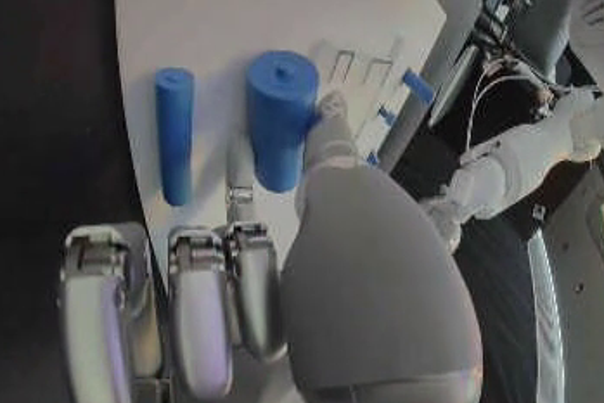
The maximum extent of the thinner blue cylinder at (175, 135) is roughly 0.048 m.
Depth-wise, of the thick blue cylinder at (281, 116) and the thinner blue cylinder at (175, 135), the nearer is the thinner blue cylinder.
